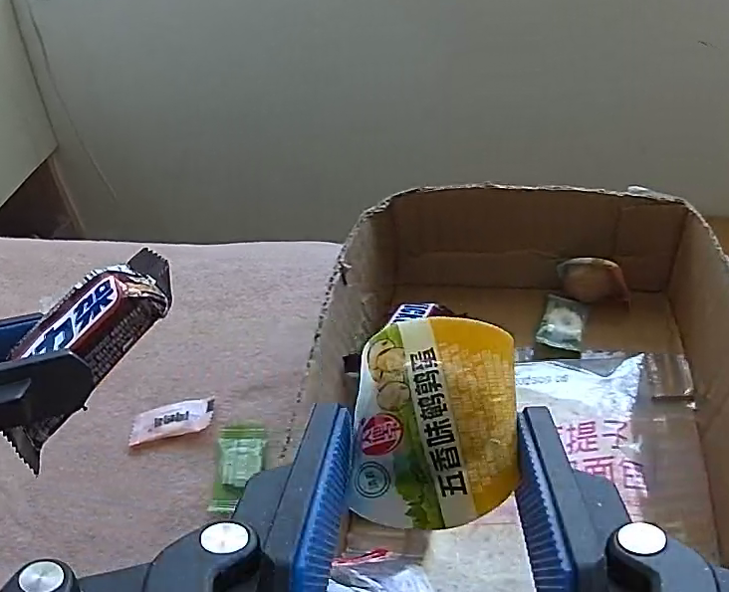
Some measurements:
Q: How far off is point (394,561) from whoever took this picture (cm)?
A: about 19.7cm
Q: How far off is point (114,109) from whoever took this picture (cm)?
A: about 80.3cm
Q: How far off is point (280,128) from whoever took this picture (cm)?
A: about 77.9cm
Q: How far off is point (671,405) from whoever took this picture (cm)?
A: about 26.0cm
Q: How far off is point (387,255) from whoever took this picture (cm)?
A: about 32.7cm
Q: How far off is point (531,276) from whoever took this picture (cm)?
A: about 32.7cm
